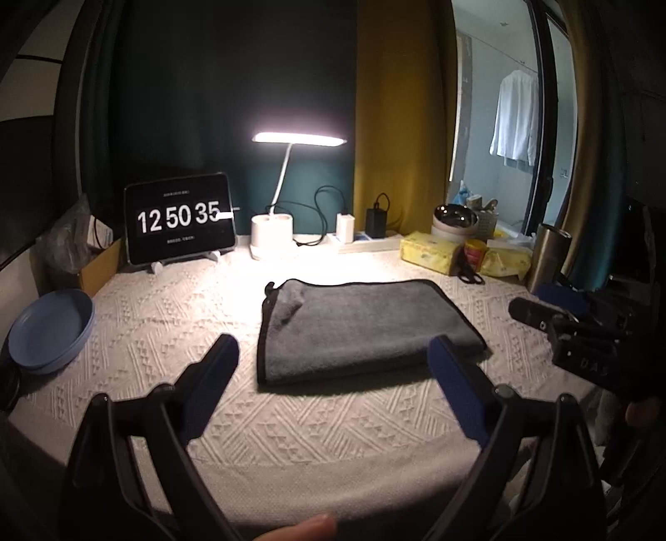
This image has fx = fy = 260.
1. How much more depth does the spot at pixel (x=438, y=231) have than the spot at pixel (x=116, y=311)?
[a] 6.8 cm
[b] 54.2 cm
[c] 13.6 cm
[d] 27.1 cm
[d] 27.1 cm
2. What is the depth value of the spot at pixel (x=373, y=273)?
[a] 29.5 cm
[b] 50.2 cm
[b] 50.2 cm
3. Which one is closer to the lens, the spot at pixel (x=431, y=227) or the spot at pixel (x=401, y=477), in this image?
[a] the spot at pixel (x=431, y=227)
[b] the spot at pixel (x=401, y=477)
[b] the spot at pixel (x=401, y=477)
4. Tell me if the spot at pixel (x=514, y=154) is nearer to the camera than 65 cm.
[a] No
[b] Yes
[a] No
5. Say the depth of the spot at pixel (x=137, y=340).
[a] 26.5 cm
[b] 105.1 cm
[c] 52.8 cm
[d] 209.3 cm
[a] 26.5 cm
6. how far between the spot at pixel (x=116, y=311) and the spot at pixel (x=431, y=227)
[a] 74.6 cm
[b] 157.8 cm
[a] 74.6 cm
7. Find the real distance, not the image one, between the spot at pixel (x=438, y=231) and the spot at pixel (x=373, y=273).
[a] 15.1 cm
[b] 21.4 cm
[c] 10.7 cm
[d] 30.2 cm
[b] 21.4 cm
